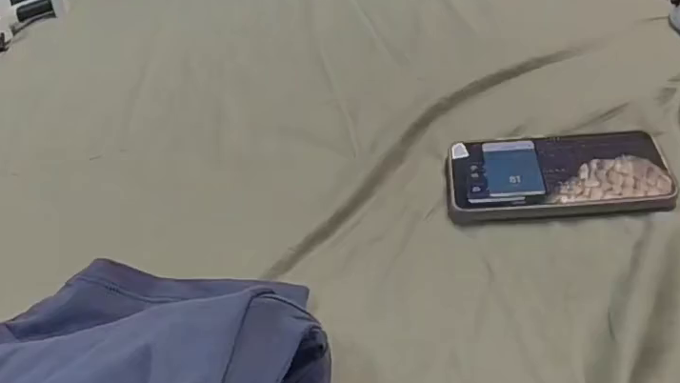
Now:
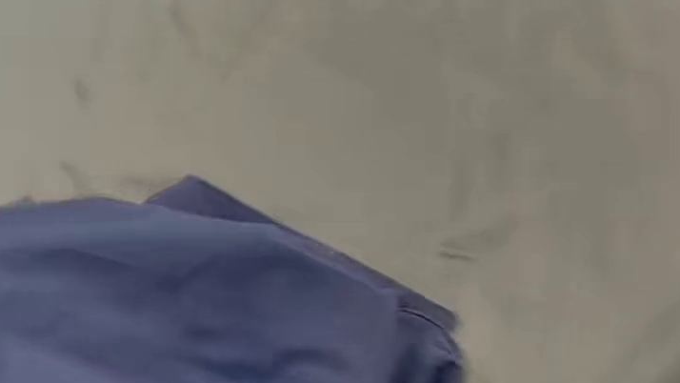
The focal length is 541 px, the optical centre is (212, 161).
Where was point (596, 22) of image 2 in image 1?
[215, 128]
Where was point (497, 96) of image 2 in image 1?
[134, 193]
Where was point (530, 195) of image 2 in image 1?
[140, 250]
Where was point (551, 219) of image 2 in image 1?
[150, 261]
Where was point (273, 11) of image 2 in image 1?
[10, 158]
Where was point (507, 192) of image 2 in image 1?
[126, 251]
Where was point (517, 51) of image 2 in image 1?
[155, 161]
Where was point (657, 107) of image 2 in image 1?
[239, 177]
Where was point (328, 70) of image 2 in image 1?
[36, 195]
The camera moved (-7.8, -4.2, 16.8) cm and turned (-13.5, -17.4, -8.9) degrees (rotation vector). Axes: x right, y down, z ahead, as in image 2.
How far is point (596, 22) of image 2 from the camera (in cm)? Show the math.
Match in image 1: (215, 128)
Lens distortion: too large to triangulate
Estimated depth ≈ 27.1 cm
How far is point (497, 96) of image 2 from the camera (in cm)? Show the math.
Match in image 1: (134, 193)
Lens distortion: too large to triangulate
Estimated depth ≈ 26.4 cm
